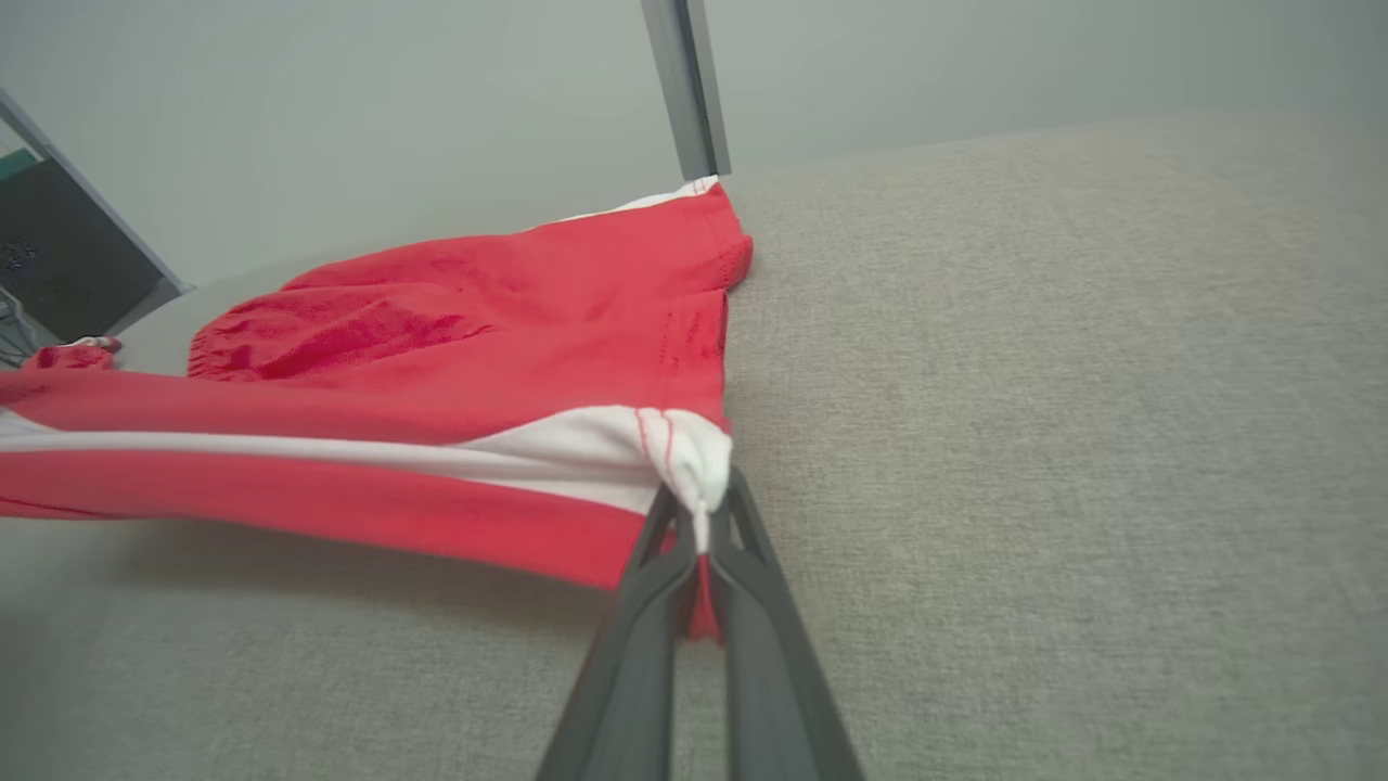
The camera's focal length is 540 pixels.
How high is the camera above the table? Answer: The camera is 154 mm above the table.
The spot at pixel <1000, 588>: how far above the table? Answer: The spot at pixel <1000, 588> is 0 mm above the table.
